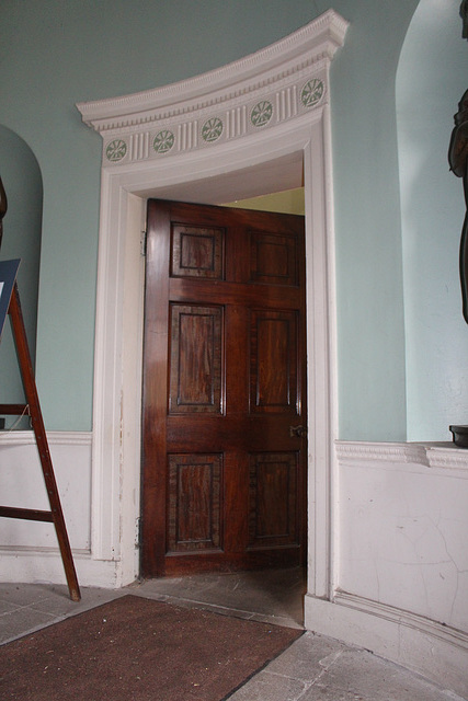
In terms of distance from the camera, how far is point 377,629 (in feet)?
6.91

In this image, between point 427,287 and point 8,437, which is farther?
point 8,437

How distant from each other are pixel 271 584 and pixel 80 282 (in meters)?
1.97

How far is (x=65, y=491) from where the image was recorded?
118 inches

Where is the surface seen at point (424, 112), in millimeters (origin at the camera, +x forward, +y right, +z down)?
(2307, 802, -1002)

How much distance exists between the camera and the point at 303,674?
1.93 metres

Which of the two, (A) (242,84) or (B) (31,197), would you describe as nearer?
(A) (242,84)

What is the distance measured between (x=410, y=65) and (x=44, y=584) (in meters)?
3.05

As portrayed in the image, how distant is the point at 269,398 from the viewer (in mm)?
3271

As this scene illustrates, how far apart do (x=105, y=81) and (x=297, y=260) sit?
5.04 feet

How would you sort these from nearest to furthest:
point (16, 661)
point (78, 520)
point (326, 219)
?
point (16, 661) → point (326, 219) → point (78, 520)

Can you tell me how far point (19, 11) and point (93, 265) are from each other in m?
1.74

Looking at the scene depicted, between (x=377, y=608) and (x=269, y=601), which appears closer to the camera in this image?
(x=377, y=608)

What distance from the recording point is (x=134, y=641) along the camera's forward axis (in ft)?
7.23

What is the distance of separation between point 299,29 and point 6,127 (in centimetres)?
186

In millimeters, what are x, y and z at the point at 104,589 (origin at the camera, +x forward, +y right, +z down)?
(2844, -670, 1241)

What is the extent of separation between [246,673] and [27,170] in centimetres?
304

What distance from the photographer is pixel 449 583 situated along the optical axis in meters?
1.91

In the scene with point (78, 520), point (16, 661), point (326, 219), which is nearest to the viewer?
point (16, 661)

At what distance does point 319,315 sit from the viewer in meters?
2.48

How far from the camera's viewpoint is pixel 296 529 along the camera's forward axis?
3264 mm

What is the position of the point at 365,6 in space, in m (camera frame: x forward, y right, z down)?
(2.43, 0.58, -1.53)

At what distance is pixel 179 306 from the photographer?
10.5 ft
